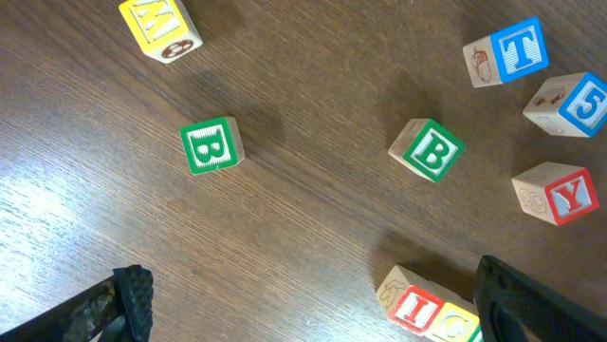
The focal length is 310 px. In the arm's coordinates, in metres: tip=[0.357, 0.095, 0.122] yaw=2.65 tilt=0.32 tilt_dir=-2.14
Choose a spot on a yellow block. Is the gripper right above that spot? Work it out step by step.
Yellow block: at (453, 326)
Spot straight below the gripper: (297, 193)
Gap right in the picture: about 0.110 m
Gap up in the picture: about -0.089 m
Picture right, in the arm's axes = (cos(yaw), sin(yaw)) = (cos(2.65), sin(2.65)) = (-0.882, 0.472)
Picture up, in the arm's axes = (-sin(yaw), cos(yaw)) = (-0.472, -0.882)
Move = gap right * picture right + gap up * picture up = 0.110 * (-0.882, 0.472) + (-0.089) * (-0.472, -0.882) = (-0.055, 0.130) m
Target = tip + move = (0.357, 0.095) + (-0.055, 0.130) = (0.302, 0.225) m
Length of the move = sqrt((-0.055)^2 + 0.130^2) = 0.141 m
Lined up (within 0.02 m)? 0.141 >= 0.02, so no
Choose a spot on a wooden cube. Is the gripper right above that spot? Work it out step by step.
Wooden cube: at (553, 186)
Spot straight below the gripper: (297, 193)
Gap right in the picture: about 0.167 m
Gap up in the picture: about 0.011 m
Picture right, in the arm's axes = (cos(yaw), sin(yaw)) = (cos(2.65), sin(2.65)) = (-0.882, 0.472)
Picture up, in the arm's axes = (-sin(yaw), cos(yaw)) = (-0.472, -0.882)
Move = gap right * picture right + gap up * picture up = 0.167 * (-0.882, 0.472) + 0.011 * (-0.472, -0.882) = (-0.152, 0.069) m
Target = tip + move = (0.357, 0.095) + (-0.152, 0.069) = (0.205, 0.164) m
Length of the move = sqrt((-0.152)^2 + 0.069^2) = 0.167 m
Lined up (within 0.02 m)? 0.167 >= 0.02, so no
